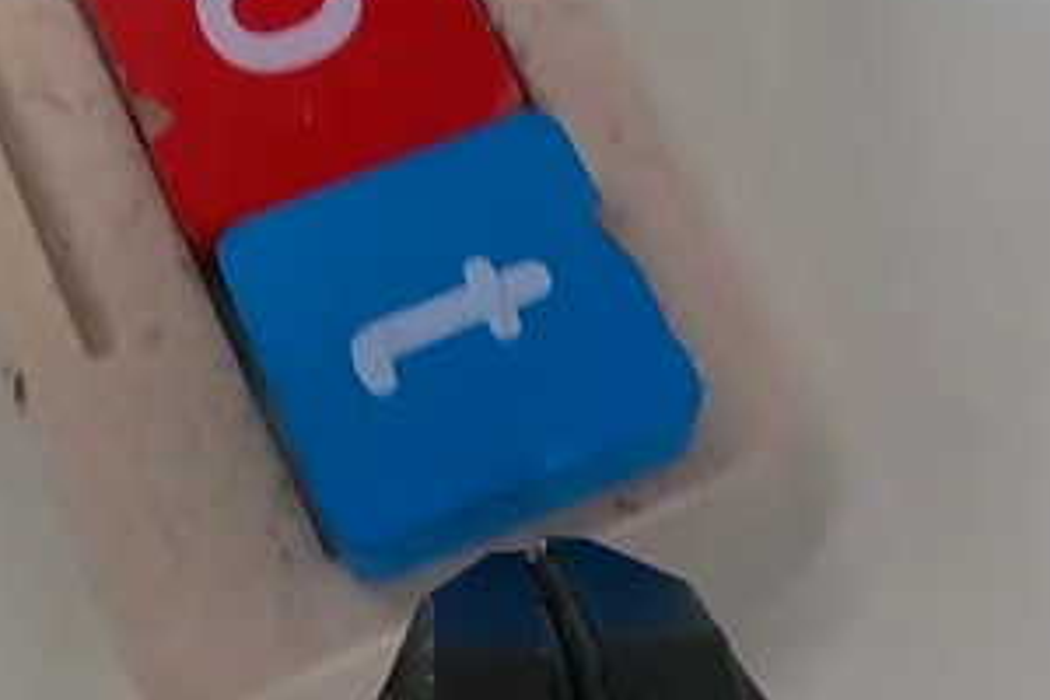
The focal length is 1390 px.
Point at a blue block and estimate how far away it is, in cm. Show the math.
Location: (470, 358)
Endpoints: (274, 419), (635, 266)
Size in the image = √((635 − 274)² + (419 − 266)²) = 392 px
Actual size ≈ 3.1 cm
Distance = focal length × actual size ÷ size in the image = 1390 × 3.1 ÷ 392 = 11.0 cm
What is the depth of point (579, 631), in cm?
7.9
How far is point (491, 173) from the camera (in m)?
0.11
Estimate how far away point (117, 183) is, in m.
0.12
